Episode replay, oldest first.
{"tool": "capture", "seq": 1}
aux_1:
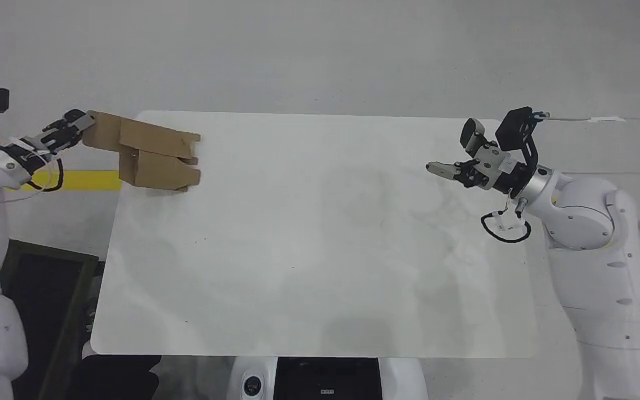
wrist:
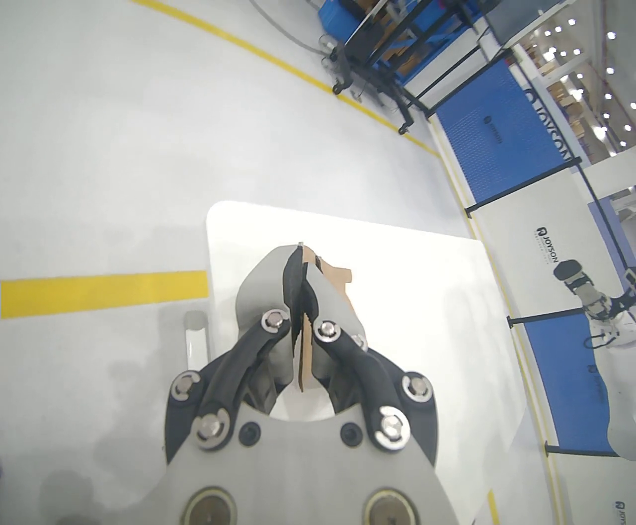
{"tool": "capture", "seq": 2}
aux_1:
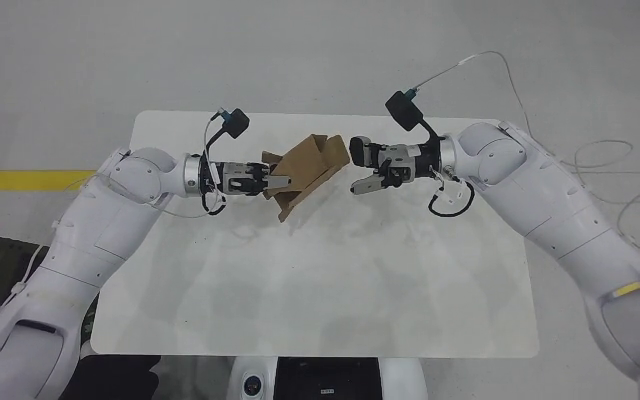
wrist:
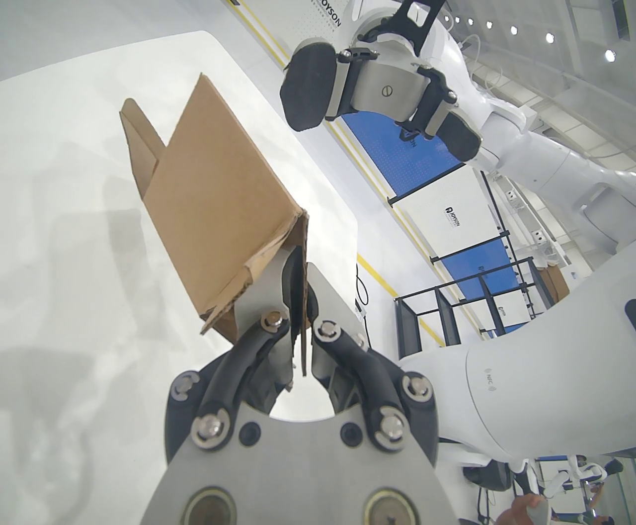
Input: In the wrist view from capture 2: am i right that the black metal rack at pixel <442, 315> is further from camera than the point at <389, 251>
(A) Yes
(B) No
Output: (B) No
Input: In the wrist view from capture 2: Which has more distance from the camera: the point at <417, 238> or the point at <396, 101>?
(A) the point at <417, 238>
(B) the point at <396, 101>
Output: (A) the point at <417, 238>
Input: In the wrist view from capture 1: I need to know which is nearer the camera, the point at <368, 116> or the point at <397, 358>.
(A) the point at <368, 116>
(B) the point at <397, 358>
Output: (B) the point at <397, 358>
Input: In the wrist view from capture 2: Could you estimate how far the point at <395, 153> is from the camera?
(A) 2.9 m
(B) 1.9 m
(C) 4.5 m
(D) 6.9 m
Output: (A) 2.9 m
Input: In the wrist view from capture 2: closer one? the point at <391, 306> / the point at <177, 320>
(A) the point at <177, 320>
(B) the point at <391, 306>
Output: (A) the point at <177, 320>
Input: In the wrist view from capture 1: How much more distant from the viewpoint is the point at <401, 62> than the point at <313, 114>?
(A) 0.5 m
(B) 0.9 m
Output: (A) 0.5 m
